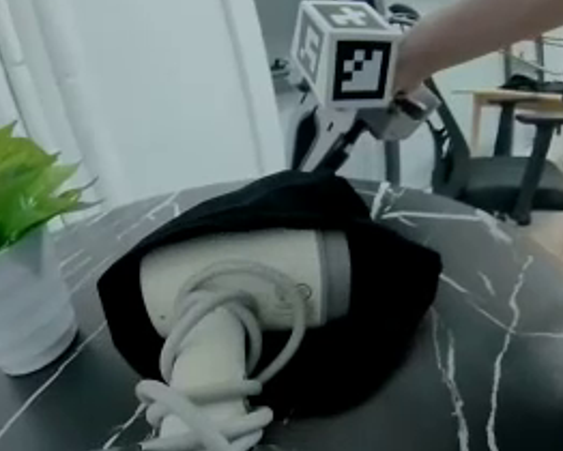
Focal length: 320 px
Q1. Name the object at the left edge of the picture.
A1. A potted green plant

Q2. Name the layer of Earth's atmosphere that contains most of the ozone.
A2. The stratosphere

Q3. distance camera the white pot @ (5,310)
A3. about 15.2 cm

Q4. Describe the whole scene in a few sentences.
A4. A pale hair dryer with its cord wrapped around the handle lies on a black cloth item on a dark, marble-patterned table. A green plant in a whitish pot stands to the left, and behind the table an arm reaches toward a device topped with a cube bearing black-and-white markers. An office chair and a wooden desk are visible in the background on the right.

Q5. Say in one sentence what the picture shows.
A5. A hair dryer with a wrapped cord rests on a black fabric item on a dark table with white veining, next to a potted plant.

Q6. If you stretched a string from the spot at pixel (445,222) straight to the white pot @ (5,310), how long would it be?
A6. about 38.7 cm

